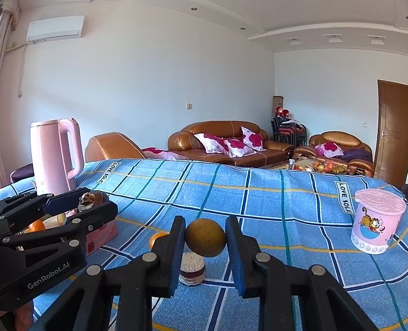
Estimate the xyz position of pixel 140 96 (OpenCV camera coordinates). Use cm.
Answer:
(-87.4, -95.1, 233.9)

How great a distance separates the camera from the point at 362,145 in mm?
2492

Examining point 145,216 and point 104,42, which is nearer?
point 145,216

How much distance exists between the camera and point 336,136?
2918mm

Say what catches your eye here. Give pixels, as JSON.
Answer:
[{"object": "pink cartoon tub", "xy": [379, 220]}, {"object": "orange", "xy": [156, 236]}]

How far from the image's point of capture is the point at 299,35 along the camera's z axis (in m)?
2.752

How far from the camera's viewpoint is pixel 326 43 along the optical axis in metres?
2.689

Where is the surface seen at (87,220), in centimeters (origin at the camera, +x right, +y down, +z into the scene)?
(-8.9, 4.1, 11.9)

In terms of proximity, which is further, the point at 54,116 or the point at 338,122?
the point at 338,122

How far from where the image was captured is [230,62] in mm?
3210

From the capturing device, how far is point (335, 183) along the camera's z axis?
1.147 feet

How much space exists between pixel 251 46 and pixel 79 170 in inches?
167.92

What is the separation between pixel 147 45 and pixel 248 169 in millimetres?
2658

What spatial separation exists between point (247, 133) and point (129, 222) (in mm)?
3001

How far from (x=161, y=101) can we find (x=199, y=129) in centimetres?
71.6

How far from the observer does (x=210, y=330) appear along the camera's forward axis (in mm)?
123

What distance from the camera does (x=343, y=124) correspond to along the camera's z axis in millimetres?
3019

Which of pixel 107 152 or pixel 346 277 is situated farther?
pixel 107 152
